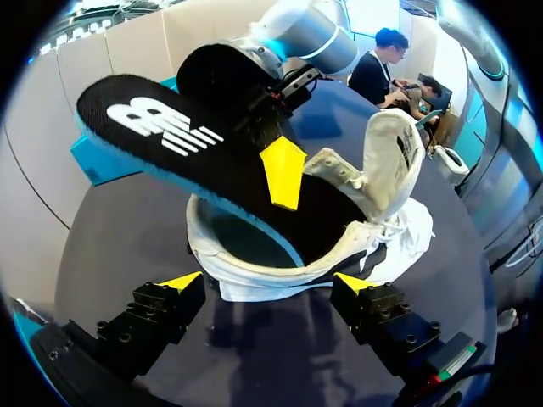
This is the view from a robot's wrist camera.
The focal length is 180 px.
**How far away does the surface at 348,130 sit from the point where this was shot? (in mm)**
392 millimeters.

**Is the surface at 355,80 nearer the camera than the surface at 246,199 is?**
No.

**Let me know whether the surface at 291,65 is farther from the camera than 3500 millimeters.**
No.

**From this vantage point, how far off is the surface at 389,258? (in mm)**
144 millimeters.

